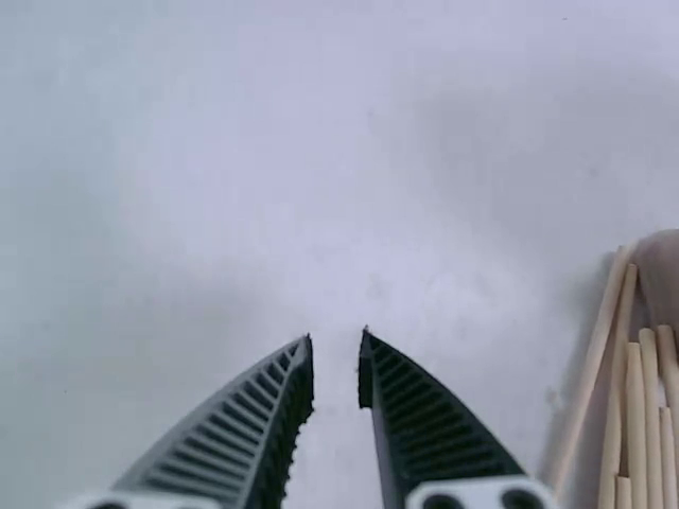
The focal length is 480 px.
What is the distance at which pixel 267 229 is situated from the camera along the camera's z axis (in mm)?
215

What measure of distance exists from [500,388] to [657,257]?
0.09 meters

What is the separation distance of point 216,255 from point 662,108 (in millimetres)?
219

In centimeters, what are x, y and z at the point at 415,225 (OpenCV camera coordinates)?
(3.3, -1.4, 21.3)

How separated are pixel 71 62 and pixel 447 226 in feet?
0.69

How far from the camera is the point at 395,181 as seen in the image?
22.0 centimetres

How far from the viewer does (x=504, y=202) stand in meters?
0.21

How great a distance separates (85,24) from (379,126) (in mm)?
170

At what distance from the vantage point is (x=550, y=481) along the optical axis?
178 millimetres

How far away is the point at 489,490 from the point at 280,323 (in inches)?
5.35

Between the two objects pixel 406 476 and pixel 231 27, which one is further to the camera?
pixel 231 27

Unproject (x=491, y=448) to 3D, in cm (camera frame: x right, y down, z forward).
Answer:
(2.7, 3.4, 8.6)

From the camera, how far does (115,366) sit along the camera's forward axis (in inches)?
7.80

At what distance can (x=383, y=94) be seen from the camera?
23.6 centimetres

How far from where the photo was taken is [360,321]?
20.0cm

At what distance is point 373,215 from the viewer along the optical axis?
0.21m

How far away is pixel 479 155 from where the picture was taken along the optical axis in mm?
223

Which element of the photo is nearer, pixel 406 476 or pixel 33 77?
pixel 406 476

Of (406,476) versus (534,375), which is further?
(534,375)

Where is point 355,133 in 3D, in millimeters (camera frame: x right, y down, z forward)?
(7, -59, 230)

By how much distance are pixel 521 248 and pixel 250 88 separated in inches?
5.95
